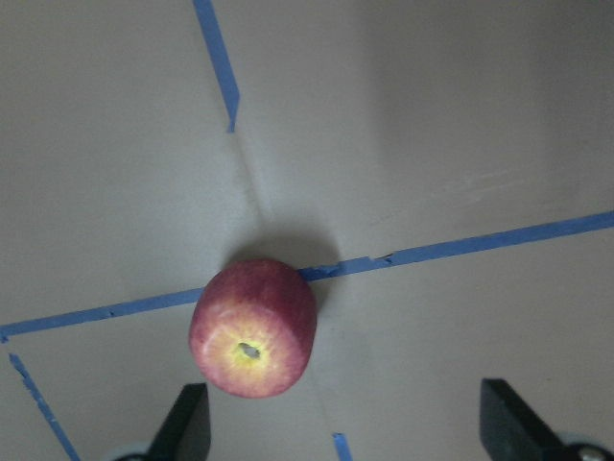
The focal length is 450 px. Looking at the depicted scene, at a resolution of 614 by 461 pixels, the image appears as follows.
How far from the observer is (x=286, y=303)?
0.245 m

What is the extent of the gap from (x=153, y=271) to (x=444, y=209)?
0.192 metres

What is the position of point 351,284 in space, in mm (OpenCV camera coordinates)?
(27, 35, 286)

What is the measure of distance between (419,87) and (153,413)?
1.012ft

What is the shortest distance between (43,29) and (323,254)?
20.6cm

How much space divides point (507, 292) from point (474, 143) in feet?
0.316

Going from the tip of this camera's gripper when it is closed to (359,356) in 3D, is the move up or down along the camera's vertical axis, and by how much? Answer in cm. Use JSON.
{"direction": "down", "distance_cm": 2.9}

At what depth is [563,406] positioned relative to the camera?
30.1 centimetres

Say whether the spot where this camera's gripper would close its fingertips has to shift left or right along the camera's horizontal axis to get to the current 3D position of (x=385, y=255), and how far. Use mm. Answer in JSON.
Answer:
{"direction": "right", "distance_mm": 35}

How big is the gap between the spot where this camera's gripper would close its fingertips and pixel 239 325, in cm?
9.0

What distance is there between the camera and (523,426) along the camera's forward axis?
0.378 ft

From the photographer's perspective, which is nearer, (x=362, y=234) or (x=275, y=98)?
(x=275, y=98)

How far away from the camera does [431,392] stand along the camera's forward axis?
311 millimetres

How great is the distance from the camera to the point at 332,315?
0.297 m

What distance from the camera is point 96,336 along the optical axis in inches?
12.97

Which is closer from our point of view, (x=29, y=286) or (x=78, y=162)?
(x=78, y=162)

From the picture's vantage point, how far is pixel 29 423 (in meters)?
0.378

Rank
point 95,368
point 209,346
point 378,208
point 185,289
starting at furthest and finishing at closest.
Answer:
point 95,368, point 185,289, point 378,208, point 209,346

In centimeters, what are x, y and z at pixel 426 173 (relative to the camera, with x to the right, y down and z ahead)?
(6.6, -3.2, 25.2)

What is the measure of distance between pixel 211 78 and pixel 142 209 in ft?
0.314

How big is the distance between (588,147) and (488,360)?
5.73 inches

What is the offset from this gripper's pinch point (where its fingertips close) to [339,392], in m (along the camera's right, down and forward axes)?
(0.010, 0.059, 0.161)

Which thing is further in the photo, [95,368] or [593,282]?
[95,368]

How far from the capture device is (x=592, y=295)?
268mm

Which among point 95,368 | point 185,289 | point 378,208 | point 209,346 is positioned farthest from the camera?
point 95,368

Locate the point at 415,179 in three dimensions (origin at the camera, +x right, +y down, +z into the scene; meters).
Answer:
(0.061, -0.029, 0.254)

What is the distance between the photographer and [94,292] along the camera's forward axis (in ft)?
1.030
